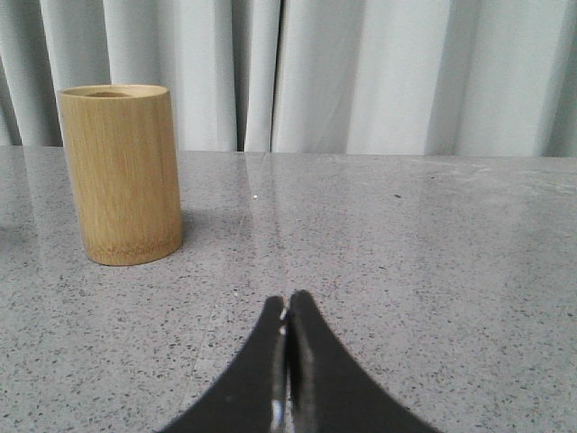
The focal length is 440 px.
the bamboo cup at [119, 134] estimated length (cm):
14.8
